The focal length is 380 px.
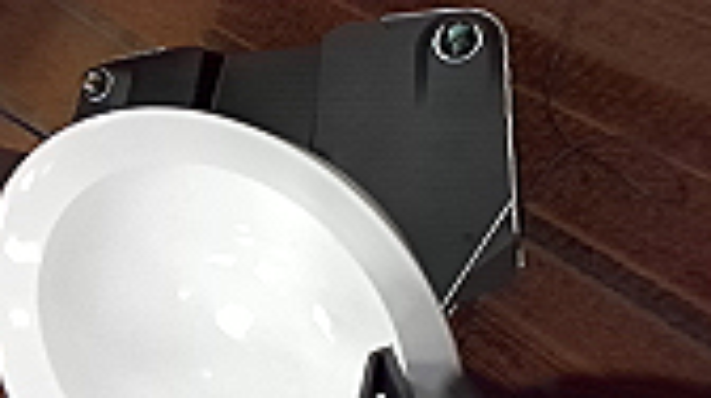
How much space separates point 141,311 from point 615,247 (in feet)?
2.259

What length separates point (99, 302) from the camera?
156 millimetres

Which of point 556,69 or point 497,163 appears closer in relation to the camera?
point 497,163

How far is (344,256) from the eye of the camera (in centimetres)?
13.0

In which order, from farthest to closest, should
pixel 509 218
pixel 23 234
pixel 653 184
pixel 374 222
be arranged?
pixel 653 184 → pixel 509 218 → pixel 23 234 → pixel 374 222

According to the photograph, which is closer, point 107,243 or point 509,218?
point 107,243

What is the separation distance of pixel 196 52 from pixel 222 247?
531 millimetres

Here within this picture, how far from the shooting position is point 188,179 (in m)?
0.141

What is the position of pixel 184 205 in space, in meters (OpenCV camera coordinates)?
(-0.064, 0.002, 0.144)

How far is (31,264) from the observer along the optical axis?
0.500 feet

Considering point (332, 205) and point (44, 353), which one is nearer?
point (332, 205)

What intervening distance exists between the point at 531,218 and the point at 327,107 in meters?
0.410

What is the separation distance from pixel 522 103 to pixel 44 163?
0.699m

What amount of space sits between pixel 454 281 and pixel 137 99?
1.687ft

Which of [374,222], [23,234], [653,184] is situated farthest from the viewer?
[653,184]

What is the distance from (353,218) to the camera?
12.5cm

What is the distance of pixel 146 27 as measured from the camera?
942 millimetres

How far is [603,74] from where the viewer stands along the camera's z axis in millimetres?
654

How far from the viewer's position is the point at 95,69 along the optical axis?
59.9 centimetres

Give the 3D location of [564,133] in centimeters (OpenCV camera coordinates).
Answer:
(36.3, -11.3, 65.9)

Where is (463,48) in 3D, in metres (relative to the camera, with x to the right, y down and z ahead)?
(0.121, -0.168, 0.425)

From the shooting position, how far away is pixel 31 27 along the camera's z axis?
3.436 ft

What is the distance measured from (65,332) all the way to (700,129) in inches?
32.53
